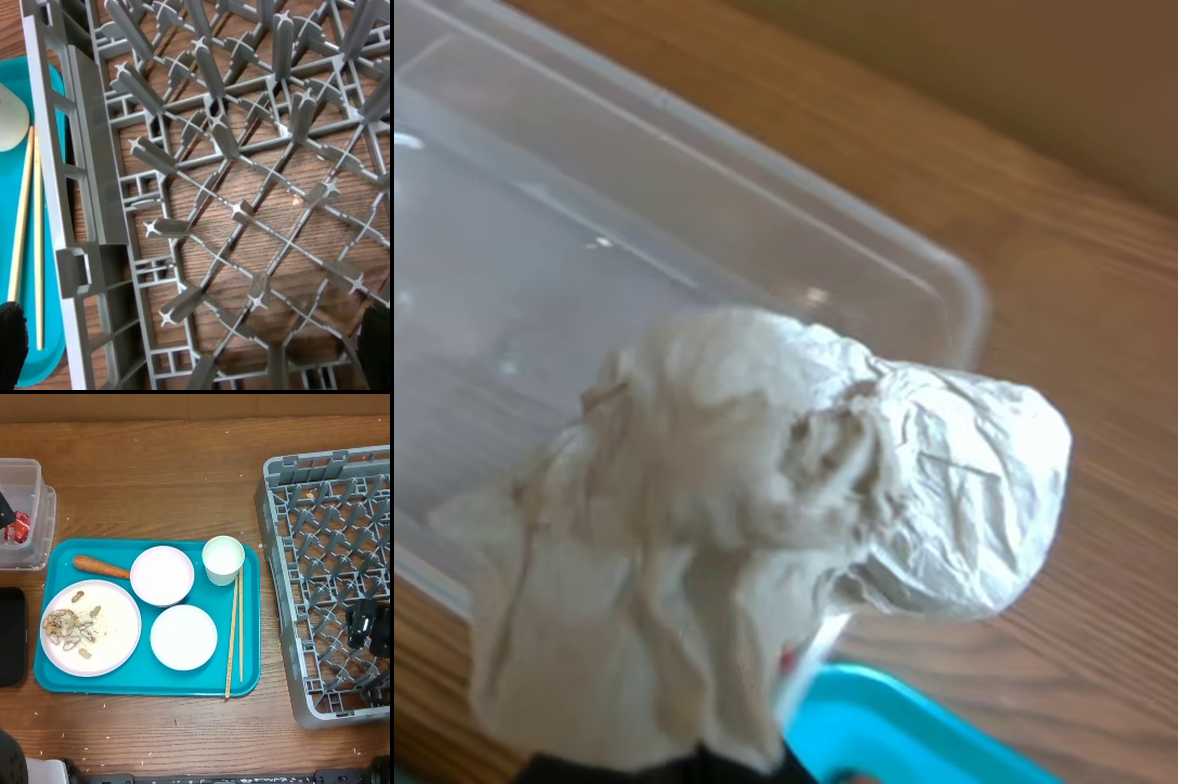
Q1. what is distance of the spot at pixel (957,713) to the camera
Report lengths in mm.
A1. Approximately 310 mm

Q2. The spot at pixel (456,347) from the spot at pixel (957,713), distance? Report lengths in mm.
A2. Approximately 271 mm

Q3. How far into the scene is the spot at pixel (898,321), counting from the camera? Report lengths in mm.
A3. Approximately 285 mm

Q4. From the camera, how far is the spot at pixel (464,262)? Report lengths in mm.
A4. Approximately 323 mm

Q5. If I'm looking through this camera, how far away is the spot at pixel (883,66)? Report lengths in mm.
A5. Approximately 420 mm

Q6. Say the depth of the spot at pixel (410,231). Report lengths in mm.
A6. Approximately 321 mm

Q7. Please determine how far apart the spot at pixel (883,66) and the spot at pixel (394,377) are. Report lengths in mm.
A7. Approximately 317 mm

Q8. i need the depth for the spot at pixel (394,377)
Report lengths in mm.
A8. Approximately 298 mm

